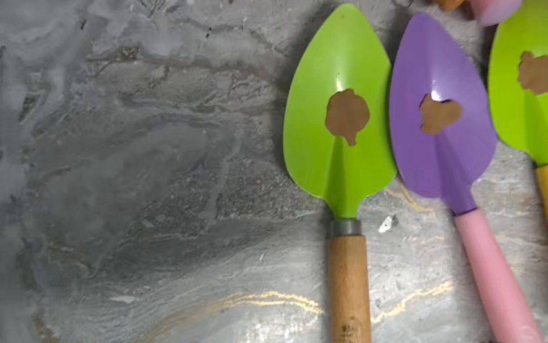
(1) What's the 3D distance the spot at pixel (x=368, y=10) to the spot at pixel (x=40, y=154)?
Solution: 194mm
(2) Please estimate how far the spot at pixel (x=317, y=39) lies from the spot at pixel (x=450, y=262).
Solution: 150mm
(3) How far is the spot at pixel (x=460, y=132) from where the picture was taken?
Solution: 206mm
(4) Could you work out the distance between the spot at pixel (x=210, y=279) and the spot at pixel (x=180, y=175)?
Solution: 56mm
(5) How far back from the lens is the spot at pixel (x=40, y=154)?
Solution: 213mm
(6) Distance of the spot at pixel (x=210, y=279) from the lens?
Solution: 211mm
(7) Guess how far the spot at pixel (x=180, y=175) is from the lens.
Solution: 212mm
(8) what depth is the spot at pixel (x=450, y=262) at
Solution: 209mm
